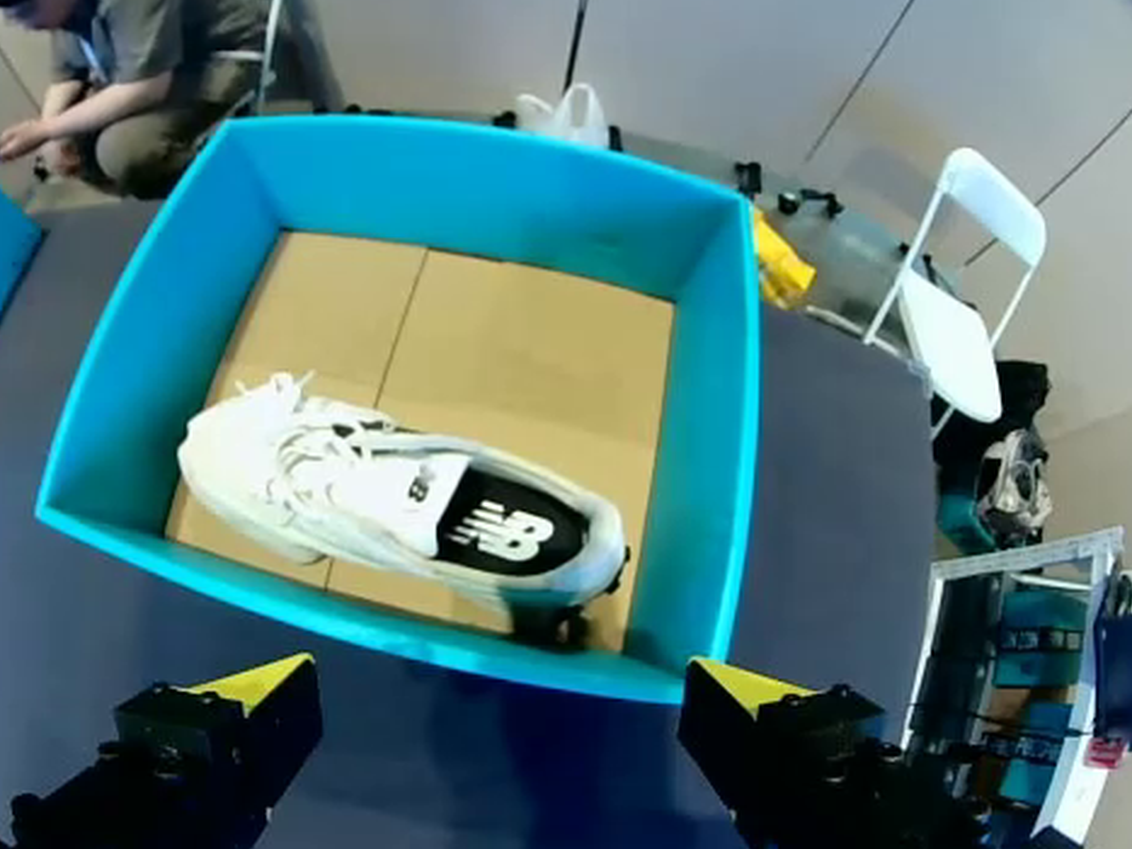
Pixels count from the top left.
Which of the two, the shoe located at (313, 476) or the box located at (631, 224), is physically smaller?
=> the shoe
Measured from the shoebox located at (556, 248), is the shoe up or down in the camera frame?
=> down
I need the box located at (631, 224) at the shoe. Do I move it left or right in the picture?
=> left
